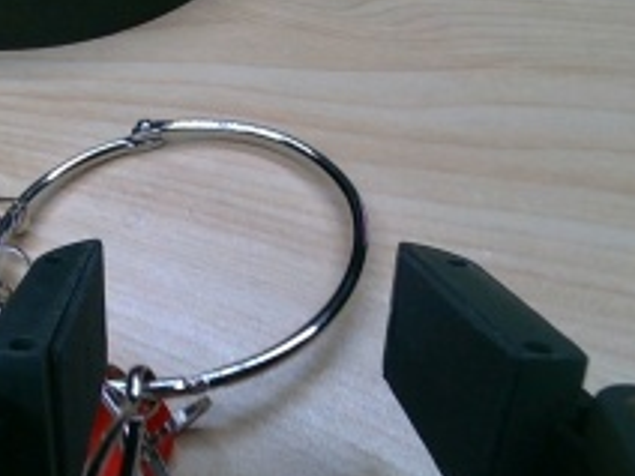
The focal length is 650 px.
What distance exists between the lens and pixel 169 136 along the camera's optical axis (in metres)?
0.180

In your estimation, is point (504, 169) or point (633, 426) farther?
point (504, 169)

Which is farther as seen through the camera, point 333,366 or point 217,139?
point 217,139

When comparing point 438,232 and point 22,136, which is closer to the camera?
point 438,232

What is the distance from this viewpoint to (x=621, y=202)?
166 millimetres

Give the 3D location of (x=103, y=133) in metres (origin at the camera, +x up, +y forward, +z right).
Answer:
(0.030, 0.181, -0.061)

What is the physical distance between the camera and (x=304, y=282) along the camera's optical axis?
5.88 inches

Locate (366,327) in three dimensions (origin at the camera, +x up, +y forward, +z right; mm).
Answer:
(-19, 142, 10)

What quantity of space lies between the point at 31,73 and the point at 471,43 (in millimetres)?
135

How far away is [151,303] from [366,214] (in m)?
0.056

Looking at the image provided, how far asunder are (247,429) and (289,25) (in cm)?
13.6

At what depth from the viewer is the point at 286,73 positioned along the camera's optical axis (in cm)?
19.7

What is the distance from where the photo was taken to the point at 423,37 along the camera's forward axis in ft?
0.681

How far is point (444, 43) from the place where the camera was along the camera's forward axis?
0.673ft

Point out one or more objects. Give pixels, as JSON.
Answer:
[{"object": "large silver key ring", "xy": [265, 211]}]

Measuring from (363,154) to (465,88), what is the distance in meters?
0.038

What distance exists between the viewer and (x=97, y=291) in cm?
9.2

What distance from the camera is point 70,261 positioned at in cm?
9.0
